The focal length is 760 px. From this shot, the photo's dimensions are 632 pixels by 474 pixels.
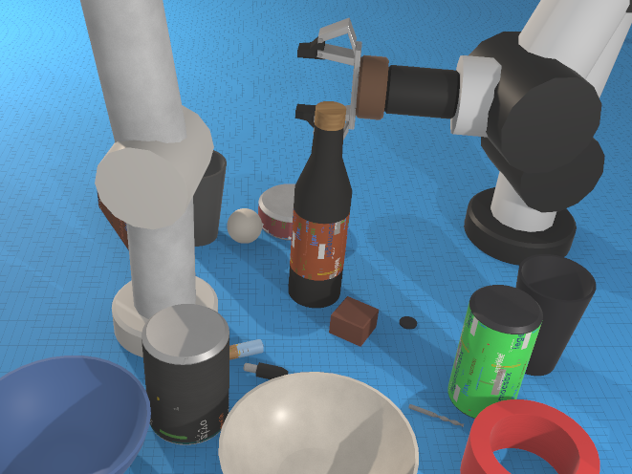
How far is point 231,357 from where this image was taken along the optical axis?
76.8 cm

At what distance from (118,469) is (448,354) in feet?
1.201

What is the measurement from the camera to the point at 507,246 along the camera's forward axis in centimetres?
92.5

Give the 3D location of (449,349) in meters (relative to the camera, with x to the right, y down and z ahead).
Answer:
(0.142, 0.120, 0.810)

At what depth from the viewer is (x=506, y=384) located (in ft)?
2.296

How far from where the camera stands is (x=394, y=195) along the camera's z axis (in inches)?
41.32

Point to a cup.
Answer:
(556,312)

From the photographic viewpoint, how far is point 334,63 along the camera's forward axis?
55.16 inches

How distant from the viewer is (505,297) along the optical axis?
2.277 ft

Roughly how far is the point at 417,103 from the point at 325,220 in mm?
149

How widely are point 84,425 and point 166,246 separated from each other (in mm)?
178

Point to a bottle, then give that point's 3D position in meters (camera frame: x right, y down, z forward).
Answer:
(321, 214), at (0.006, -0.023, 0.774)

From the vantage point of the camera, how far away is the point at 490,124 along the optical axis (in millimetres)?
748

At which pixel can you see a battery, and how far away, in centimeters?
[246,349], 77.1 centimeters

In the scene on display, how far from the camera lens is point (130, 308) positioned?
77.5 centimetres

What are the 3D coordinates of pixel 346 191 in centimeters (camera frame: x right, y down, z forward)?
(3.1, -4.6, 77.6)

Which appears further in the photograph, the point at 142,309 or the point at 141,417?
the point at 142,309

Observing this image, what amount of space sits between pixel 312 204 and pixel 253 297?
0.148m
